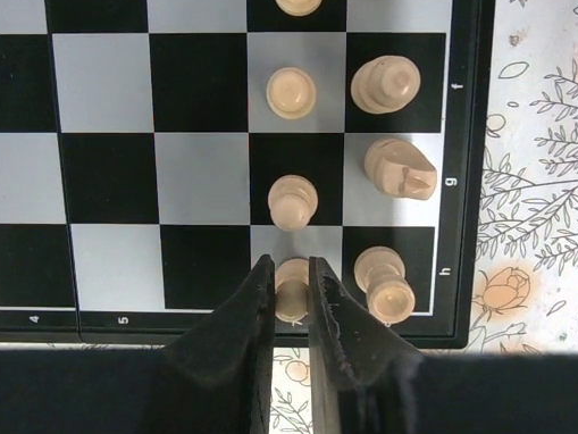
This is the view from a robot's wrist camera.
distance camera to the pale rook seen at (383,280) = 14.3 cm
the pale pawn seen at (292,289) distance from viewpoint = 13.6 cm
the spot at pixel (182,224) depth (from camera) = 17.0 cm
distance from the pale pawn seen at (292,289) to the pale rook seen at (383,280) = 2.8 cm
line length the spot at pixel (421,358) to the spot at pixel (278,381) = 17.7 cm
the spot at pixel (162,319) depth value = 17.9 cm
